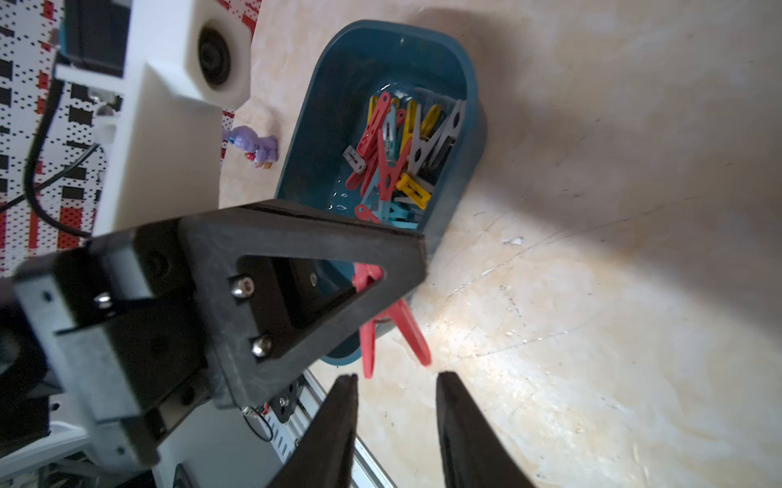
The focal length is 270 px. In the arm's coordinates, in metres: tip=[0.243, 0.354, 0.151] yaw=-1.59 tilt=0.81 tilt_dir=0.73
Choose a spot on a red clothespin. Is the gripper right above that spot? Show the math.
Red clothespin: at (412, 333)
Where the gripper would land: (506, 329)
Error right in the image ~ -0.009 m
Error up in the image ~ 0.016 m
Image right, in the arm's axes = (cos(yaw), sin(yaw)) = (cos(-1.59), sin(-1.59)) = (-0.019, -1.000)
Image up, in the arm's axes = (-sin(yaw), cos(yaw)) = (1.000, -0.019)
Move = error right * image right + error up * image up = -0.009 * (-0.019, -1.000) + 0.016 * (1.000, -0.019) = (0.016, 0.009) m
Target = tip + move = (0.243, 0.354) + (0.016, 0.009) = (0.259, 0.363) m
Distance to move = sqrt(0.016**2 + 0.009**2) = 0.018 m
Lined up (within 0.02 m)? 0.018 < 0.02, so yes
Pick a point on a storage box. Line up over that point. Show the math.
Storage box: at (339, 84)
Where the gripper would land: (506, 329)
Error right in the image ~ -0.134 m
Error up in the image ~ 0.203 m
Image right, in the arm's axes = (cos(yaw), sin(yaw)) = (cos(-1.59), sin(-1.59)) = (-0.019, -1.000)
Image up, in the arm's axes = (-sin(yaw), cos(yaw)) = (1.000, -0.019)
Move = error right * image right + error up * image up = -0.134 * (-0.019, -1.000) + 0.203 * (1.000, -0.019) = (0.206, 0.130) m
Target = tip + move = (0.243, 0.354) + (0.206, 0.130) = (0.449, 0.484) m
Distance to move = sqrt(0.206**2 + 0.130**2) = 0.244 m
Lined up already (within 0.02 m)? 0.244 >= 0.02, so no
